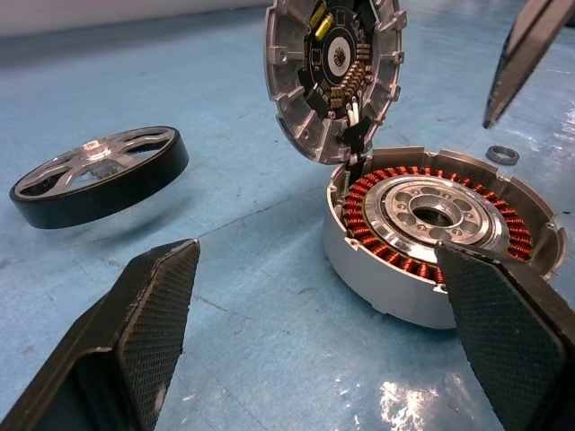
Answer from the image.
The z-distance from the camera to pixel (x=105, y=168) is 6.5 in.
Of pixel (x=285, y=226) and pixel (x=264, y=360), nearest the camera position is pixel (x=264, y=360).
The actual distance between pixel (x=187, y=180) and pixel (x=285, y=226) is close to 2.6 in.
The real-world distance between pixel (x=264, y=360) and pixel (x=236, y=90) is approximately 9.5 in.
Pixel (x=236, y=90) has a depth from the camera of 11.7 in.
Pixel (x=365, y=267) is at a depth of 4.9 in.
